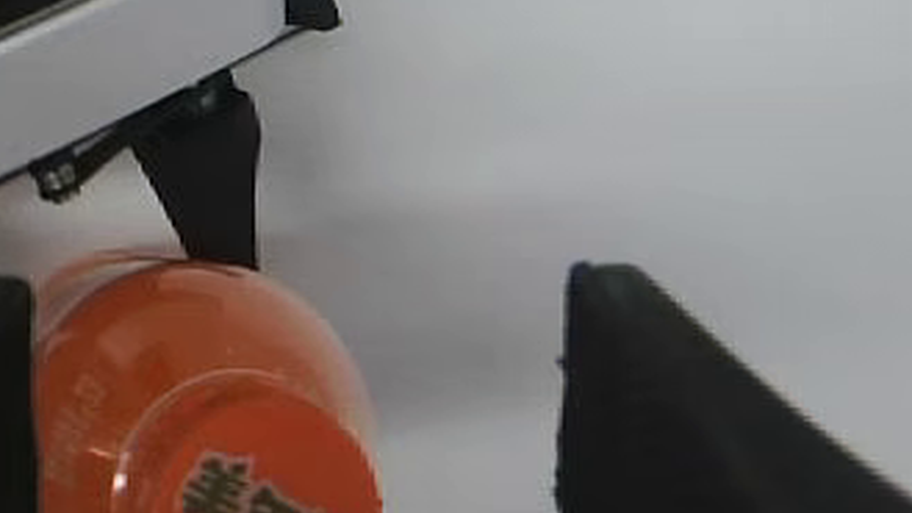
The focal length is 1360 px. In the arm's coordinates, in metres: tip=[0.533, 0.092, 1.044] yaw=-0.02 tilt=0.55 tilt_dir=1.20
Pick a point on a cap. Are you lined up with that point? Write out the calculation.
Cap: at (267, 511)
Going straight down, the gripper lands at: (175, 302)
Gap right in the picture ~ 0.003 m
Gap up in the picture ~ -0.021 m
Picture right, in the arm's axes = (cos(yaw), sin(yaw)) = (cos(-0.02), sin(-0.02)) = (1.000, -0.020)
Picture up, in the arm's axes = (-sin(yaw), cos(yaw)) = (0.020, 1.000)
Move = gap right * picture right + gap up * picture up = 0.003 * (1.000, -0.020) + (-0.021) * (0.020, 1.000) = (0.003, -0.021) m
Target = tip + move = (0.533, 0.092) + (0.003, -0.021) = (0.536, 0.071) m
Length of the move = sqrt(0.003**2 + (-0.021)**2) = 0.021 m
Lined up (within 0.02 m)? 0.021 >= 0.02, so no
